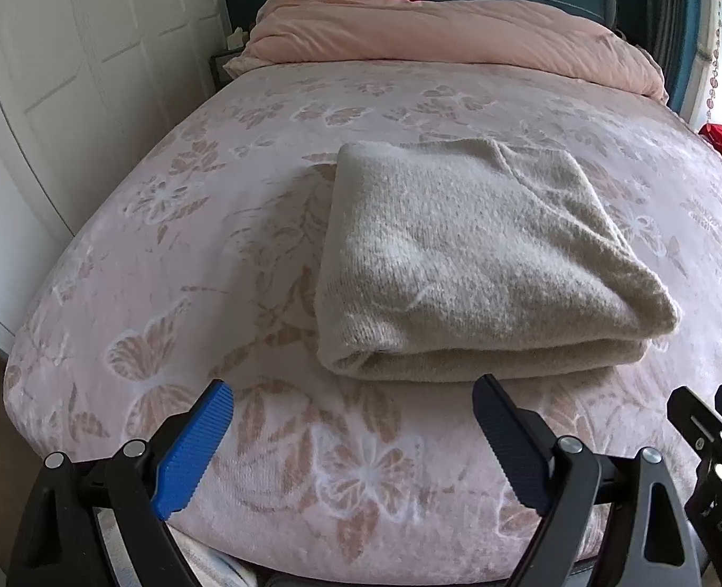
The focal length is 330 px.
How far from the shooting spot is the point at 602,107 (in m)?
0.605

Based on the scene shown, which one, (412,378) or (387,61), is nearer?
(412,378)

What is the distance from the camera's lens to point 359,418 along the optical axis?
18.9cm

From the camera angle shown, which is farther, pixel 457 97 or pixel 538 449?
pixel 457 97

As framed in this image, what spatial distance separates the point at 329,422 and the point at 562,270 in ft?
0.551

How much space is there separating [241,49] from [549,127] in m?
1.600

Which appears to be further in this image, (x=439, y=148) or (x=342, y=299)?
(x=439, y=148)

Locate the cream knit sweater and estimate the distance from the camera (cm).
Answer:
[468, 262], 17.7 cm

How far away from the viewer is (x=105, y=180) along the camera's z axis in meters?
0.854

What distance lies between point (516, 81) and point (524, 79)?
52mm

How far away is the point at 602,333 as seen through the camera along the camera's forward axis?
0.504 ft

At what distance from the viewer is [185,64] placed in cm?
114.6

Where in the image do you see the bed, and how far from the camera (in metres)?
(151, 241), 0.302 metres

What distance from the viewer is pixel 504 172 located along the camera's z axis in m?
0.256

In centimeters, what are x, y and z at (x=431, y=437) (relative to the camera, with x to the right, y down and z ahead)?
(4.3, 8.7, 18.0)

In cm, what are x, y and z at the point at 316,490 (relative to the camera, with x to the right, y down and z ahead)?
(-2.5, 11.5, 16.5)

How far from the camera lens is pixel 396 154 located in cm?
27.8

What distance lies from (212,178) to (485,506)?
1.437ft

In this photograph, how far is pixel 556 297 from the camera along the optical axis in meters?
0.156
